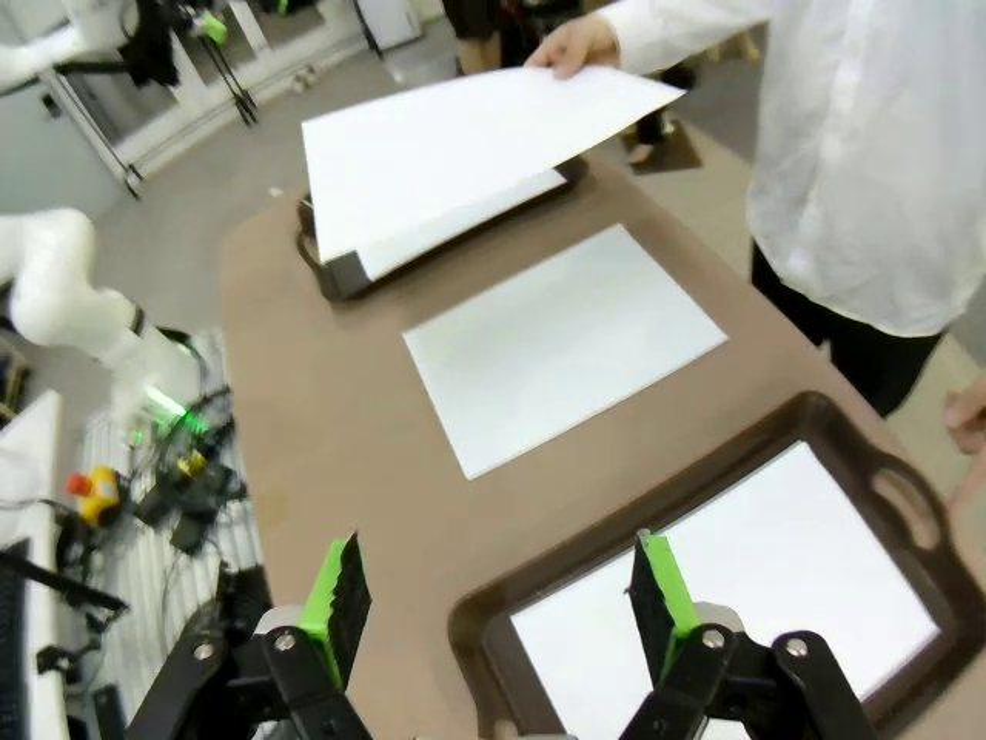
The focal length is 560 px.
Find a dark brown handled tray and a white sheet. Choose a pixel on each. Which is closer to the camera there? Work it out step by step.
Dark brown handled tray: at (888, 492), depth ≈ 38.6 cm
White sheet: at (563, 339), depth ≈ 57.9 cm
Depths: 38.6 < 57.9
Closer: dark brown handled tray
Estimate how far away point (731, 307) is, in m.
0.55
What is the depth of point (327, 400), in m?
0.62
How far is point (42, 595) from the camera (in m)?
0.65
